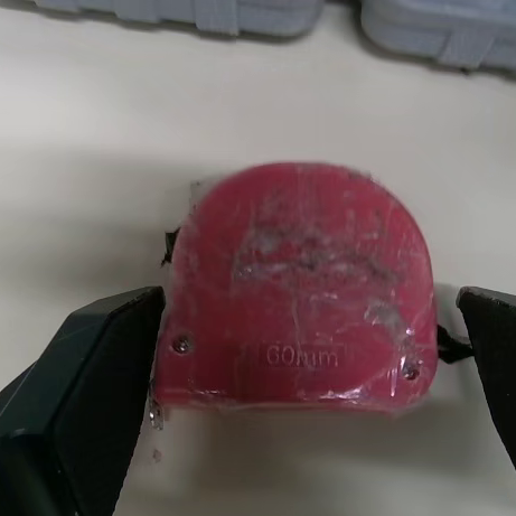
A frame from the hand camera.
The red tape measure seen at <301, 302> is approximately 5.3 cm in width.
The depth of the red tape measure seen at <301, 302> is 8.6 cm.
